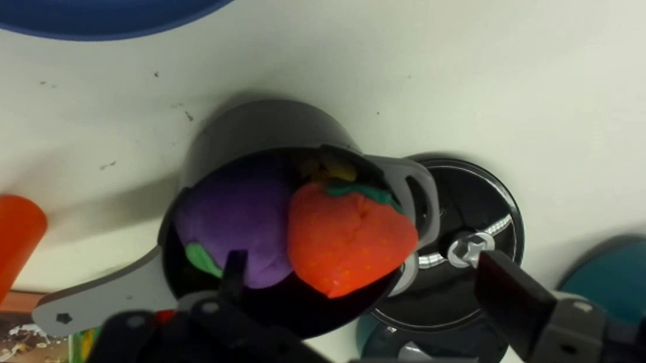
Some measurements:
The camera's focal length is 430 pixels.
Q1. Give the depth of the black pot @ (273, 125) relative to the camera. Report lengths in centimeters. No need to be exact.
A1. 19 cm

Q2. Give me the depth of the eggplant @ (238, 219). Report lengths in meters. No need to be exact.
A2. 0.19 m

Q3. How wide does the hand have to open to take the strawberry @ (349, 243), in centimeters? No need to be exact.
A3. 5 cm

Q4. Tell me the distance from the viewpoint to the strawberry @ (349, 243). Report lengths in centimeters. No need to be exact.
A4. 17 cm

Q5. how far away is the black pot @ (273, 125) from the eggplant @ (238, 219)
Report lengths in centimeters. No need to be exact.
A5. 4 cm

